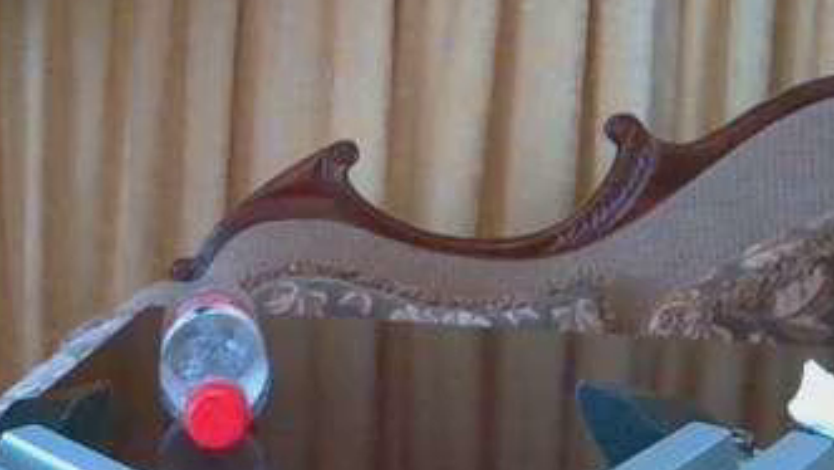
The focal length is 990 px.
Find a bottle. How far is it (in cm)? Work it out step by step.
Pixel: (212, 348)
Opposite edges: (162, 369), (267, 369)
Size in pixels = 267 - 162 = 105 px
True size ~ 5.9 cm
Depth = focal length * true size / size in pixels = 990 * 5.9 / 105 = 55.6 cm
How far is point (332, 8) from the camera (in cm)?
251.3
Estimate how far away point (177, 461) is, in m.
0.50
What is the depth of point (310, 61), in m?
2.53
